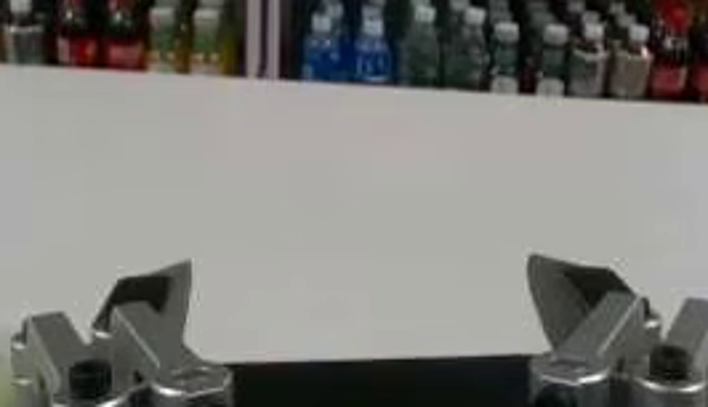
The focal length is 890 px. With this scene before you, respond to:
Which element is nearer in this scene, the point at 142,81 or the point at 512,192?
the point at 512,192

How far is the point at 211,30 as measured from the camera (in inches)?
54.31

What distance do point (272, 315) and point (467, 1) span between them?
123.8 cm

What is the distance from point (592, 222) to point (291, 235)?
0.15 metres

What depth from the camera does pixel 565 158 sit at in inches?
19.79

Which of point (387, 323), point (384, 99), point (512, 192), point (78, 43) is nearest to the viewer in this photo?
point (387, 323)

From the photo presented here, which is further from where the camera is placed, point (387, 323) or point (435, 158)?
point (435, 158)

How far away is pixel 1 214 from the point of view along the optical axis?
0.41 m

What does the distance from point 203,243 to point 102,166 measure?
91 millimetres

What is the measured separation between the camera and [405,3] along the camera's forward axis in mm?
1451

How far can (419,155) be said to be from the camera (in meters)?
0.49

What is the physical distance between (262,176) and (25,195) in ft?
0.38

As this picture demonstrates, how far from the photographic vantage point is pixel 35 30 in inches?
54.12

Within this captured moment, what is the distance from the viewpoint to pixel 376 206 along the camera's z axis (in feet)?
1.45

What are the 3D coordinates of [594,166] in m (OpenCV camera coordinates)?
(0.137, -0.021, 0.496)

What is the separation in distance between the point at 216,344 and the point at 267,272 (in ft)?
0.17

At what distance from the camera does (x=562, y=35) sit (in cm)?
139.9

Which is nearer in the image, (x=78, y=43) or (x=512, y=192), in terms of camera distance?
(x=512, y=192)

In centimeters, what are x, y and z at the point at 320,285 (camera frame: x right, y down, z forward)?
(-1.4, 3.5, 38.0)

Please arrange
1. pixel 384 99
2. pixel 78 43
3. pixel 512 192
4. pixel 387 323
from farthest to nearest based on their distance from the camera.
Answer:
pixel 78 43 → pixel 384 99 → pixel 512 192 → pixel 387 323

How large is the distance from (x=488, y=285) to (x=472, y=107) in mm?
187

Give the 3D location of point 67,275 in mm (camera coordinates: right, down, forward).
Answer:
(-120, 30, 377)

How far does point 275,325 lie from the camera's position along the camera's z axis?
0.35m
